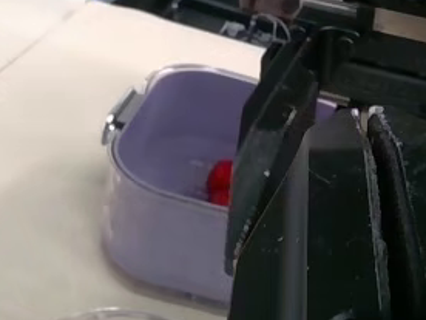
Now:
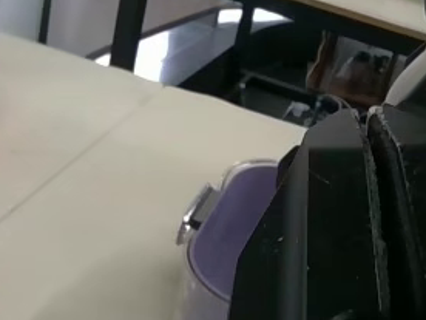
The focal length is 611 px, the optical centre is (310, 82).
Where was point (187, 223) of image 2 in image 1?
[111, 124]
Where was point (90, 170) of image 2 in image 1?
[13, 83]
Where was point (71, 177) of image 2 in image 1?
out of view
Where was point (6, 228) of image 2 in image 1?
out of view
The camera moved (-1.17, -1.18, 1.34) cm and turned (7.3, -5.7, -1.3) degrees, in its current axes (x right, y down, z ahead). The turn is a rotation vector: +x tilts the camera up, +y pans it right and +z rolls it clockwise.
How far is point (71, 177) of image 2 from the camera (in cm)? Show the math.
Same point in image 1: out of view, so can't triangulate
Depth ≈ 46.2 cm
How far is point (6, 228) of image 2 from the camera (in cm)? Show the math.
Same point in image 1: out of view, so can't triangulate
Depth ≈ 39.1 cm
